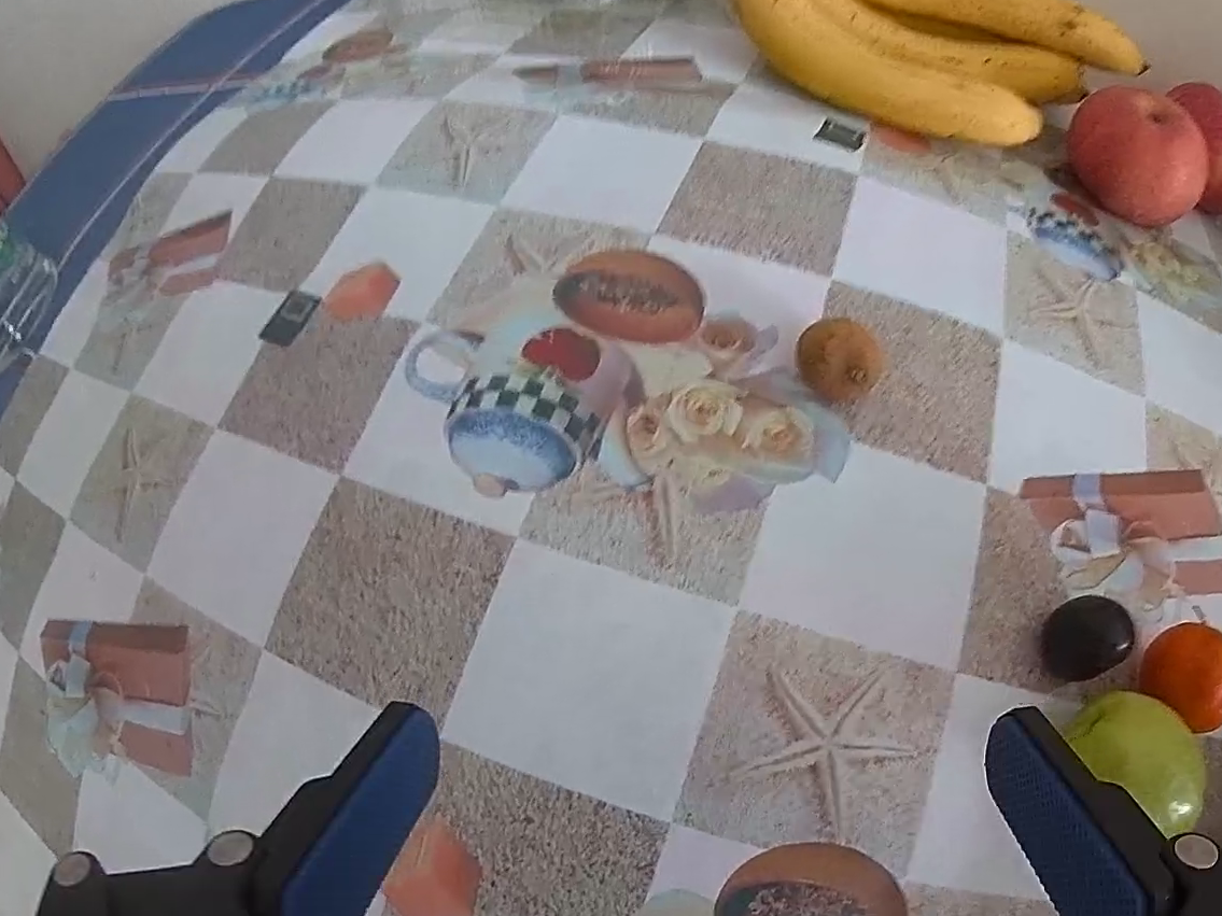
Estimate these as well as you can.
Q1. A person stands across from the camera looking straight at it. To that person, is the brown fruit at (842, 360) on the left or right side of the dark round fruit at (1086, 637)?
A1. right

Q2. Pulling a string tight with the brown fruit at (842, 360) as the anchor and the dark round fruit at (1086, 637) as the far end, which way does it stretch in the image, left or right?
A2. right

